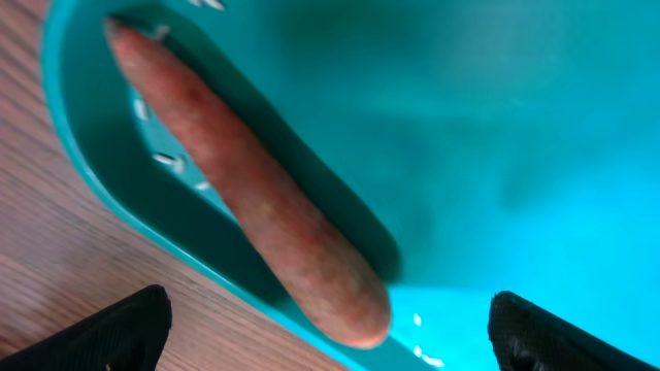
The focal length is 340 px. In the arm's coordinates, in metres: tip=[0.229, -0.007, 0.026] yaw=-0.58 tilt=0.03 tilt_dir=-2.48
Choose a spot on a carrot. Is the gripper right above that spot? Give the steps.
Carrot: at (322, 269)
Going straight down, the gripper lands at: (328, 276)
Offset right in the image ≈ -0.002 m
Offset up in the image ≈ 0.002 m
Image right, in the arm's axes = (cos(yaw), sin(yaw)) = (cos(-0.58), sin(-0.58)) = (0.836, -0.548)
Image up, in the arm's axes = (-sin(yaw), cos(yaw)) = (0.548, 0.836)
Move = offset right · image right + offset up · image up = -0.002 · (0.836, -0.548) + 0.002 · (0.548, 0.836) = (-0.001, 0.003) m
New position = tip + move = (0.229, -0.007) + (-0.001, 0.003) = (0.228, -0.004) m
Distance to move = √((-0.001)² + 0.003²) = 0.003 m
Lined up (within 0.02 m)? 0.003 < 0.02, so yes
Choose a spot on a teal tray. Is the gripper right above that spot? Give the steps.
Teal tray: at (455, 116)
Going straight down, the gripper lands at: (328, 276)
Offset right in the image ≈ 0.037 m
Offset up in the image ≈ 0.046 m
Image right, in the arm's axes = (cos(yaw), sin(yaw)) = (cos(-0.58), sin(-0.58)) = (0.836, -0.548)
Image up, in the arm's axes = (-sin(yaw), cos(yaw)) = (0.548, 0.836)
Move = offset right · image right + offset up · image up = 0.037 · (0.836, -0.548) + 0.046 · (0.548, 0.836) = (0.056, 0.018) m
New position = tip + move = (0.229, -0.007) + (0.056, 0.018) = (0.285, 0.011) m
Distance to move = √(0.056² + 0.018²) = 0.059 m
Lined up (within 0.02 m)? 0.059 ≥ 0.02, so no
